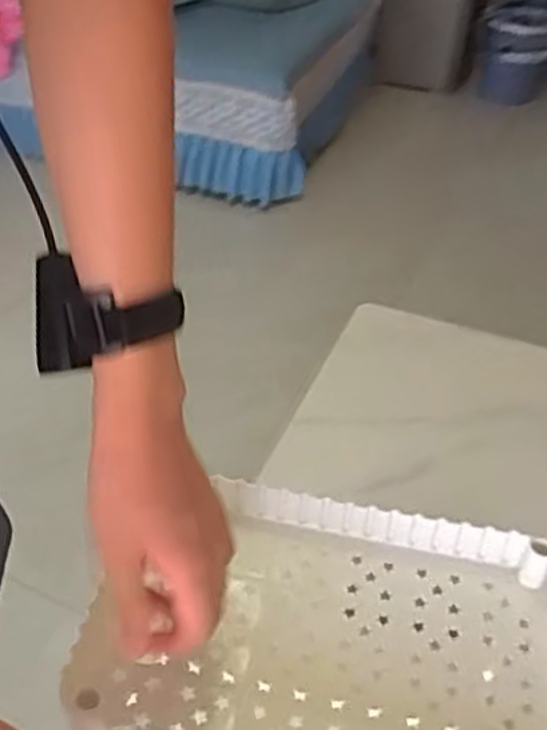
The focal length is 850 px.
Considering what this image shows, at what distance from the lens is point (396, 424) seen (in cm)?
120.1

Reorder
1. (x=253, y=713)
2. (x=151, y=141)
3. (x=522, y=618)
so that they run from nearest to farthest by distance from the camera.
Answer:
(x=151, y=141), (x=253, y=713), (x=522, y=618)

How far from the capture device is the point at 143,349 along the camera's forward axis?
0.44 meters

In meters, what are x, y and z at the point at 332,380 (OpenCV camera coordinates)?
(0.080, 0.022, 1.215)

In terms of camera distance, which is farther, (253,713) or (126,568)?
(253,713)

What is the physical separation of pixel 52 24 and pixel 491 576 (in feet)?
1.42

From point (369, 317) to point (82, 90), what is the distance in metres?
0.94

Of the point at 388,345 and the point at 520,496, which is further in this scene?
the point at 388,345

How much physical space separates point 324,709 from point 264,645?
5.3 centimetres

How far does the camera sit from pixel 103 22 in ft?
1.26

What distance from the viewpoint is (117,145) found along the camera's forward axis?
0.40 meters

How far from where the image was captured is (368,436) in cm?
118.1

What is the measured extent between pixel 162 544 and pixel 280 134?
2.16m

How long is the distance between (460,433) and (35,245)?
0.94m

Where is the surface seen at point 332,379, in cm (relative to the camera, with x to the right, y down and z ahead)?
(8.0, 2.0, 121.6)

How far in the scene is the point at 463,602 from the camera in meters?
0.57

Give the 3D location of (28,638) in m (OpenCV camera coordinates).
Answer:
(-0.402, 0.451, 1.353)

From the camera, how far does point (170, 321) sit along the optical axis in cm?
46.0

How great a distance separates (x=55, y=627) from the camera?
4.501ft

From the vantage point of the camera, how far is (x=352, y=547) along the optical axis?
1.971 feet

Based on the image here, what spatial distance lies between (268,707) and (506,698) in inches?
5.53

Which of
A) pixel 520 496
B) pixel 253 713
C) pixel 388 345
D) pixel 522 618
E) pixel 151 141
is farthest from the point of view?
pixel 388 345

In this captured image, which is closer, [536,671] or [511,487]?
[536,671]
